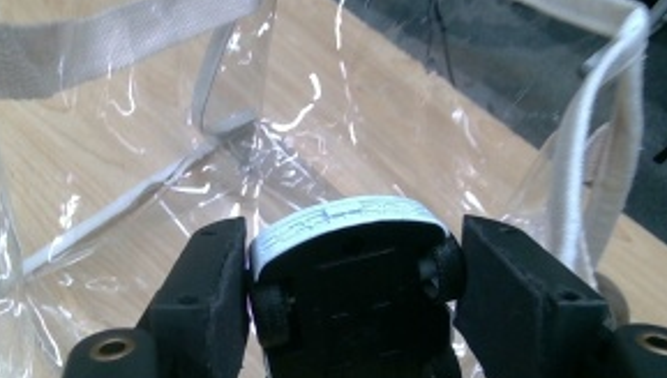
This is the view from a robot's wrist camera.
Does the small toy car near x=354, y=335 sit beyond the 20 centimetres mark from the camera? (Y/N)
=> N
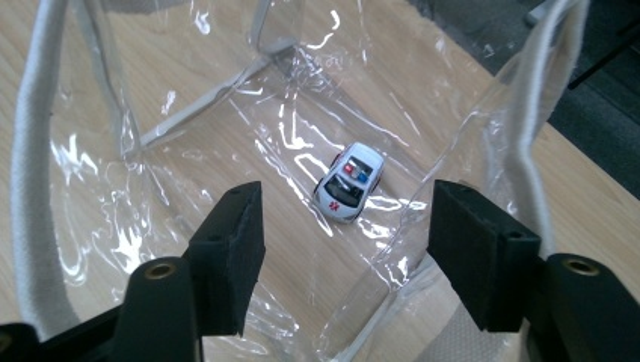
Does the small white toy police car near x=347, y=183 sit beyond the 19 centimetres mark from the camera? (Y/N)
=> Y
